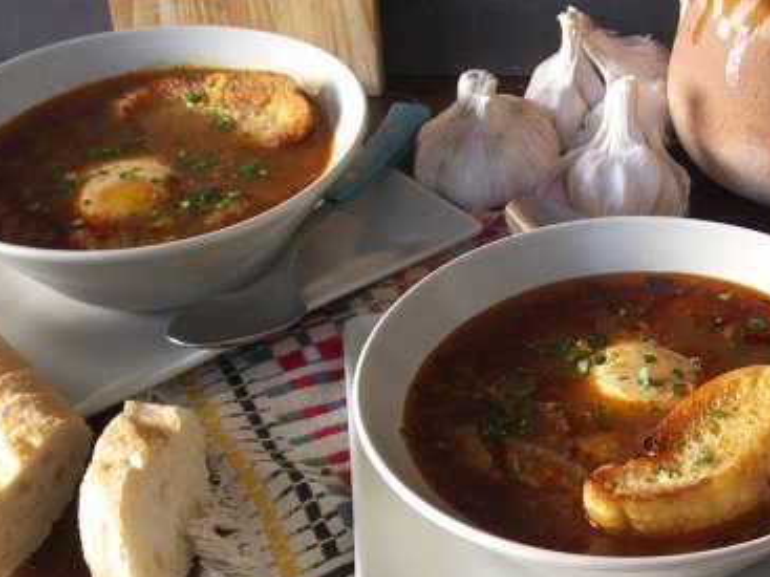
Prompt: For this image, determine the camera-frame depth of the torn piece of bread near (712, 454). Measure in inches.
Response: About 26.6 in.

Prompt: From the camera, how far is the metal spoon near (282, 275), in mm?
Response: About 820 mm.

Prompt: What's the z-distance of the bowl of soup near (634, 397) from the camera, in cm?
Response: About 71.0 cm.

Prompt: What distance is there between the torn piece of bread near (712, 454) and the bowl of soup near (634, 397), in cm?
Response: About 4.3 cm.

